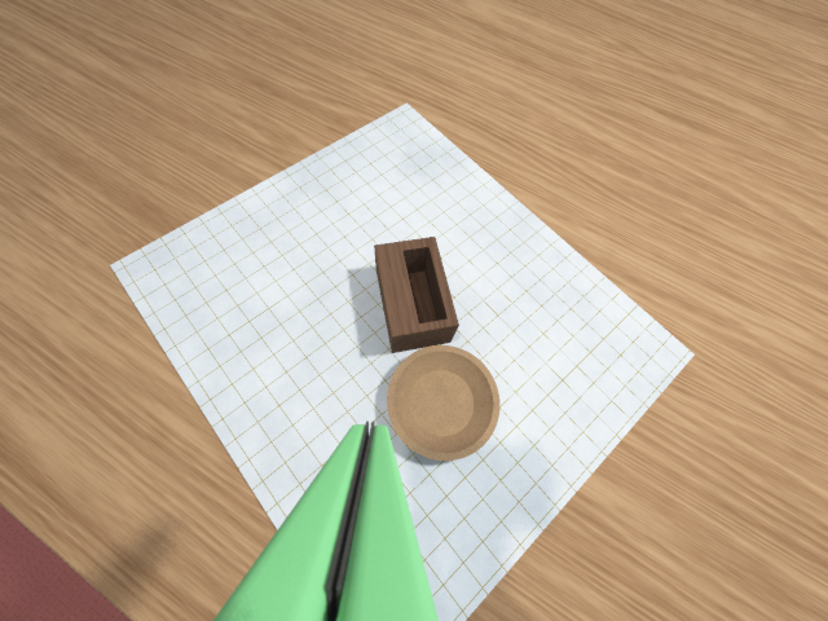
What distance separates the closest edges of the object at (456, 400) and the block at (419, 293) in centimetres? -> 0.4 centimetres
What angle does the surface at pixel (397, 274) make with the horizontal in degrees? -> 0 deg
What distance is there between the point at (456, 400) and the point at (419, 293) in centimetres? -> 9.4 centimetres
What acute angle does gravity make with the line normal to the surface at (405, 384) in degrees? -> 45 deg
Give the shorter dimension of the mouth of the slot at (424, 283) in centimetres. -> 2.1 centimetres
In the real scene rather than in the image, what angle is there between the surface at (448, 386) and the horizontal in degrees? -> 0 deg
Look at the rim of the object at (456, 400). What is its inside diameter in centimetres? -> 7.2 centimetres
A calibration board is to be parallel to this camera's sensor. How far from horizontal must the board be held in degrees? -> 23 deg
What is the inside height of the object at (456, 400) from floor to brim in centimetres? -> 1.2 centimetres
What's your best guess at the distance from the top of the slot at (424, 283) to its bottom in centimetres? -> 3.9 centimetres
